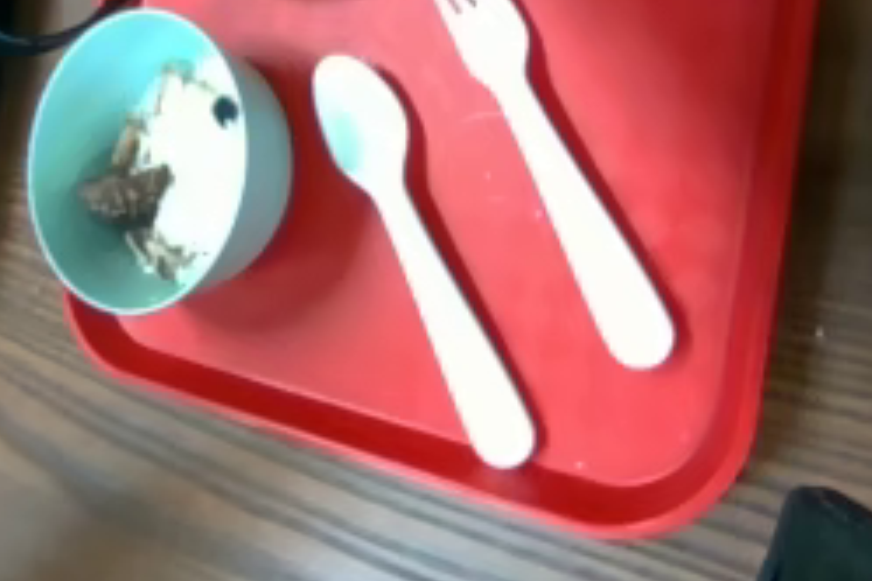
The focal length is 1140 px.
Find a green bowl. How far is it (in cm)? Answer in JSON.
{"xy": [141, 40], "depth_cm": 47.6}
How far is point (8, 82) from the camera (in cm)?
56.9
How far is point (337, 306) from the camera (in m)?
0.433
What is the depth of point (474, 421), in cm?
38.5
